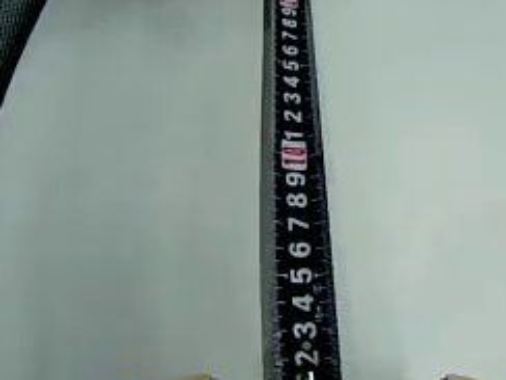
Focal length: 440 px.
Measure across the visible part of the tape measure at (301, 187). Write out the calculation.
True size ≈ 2.3 cm
Opposite edges: (265, 191), (324, 186)
Apparent size = sqrt((324 - 265)^2 + (191 - 186)^2) = 59 px
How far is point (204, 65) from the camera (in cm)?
21.6
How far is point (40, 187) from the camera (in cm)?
18.5
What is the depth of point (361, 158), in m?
0.190
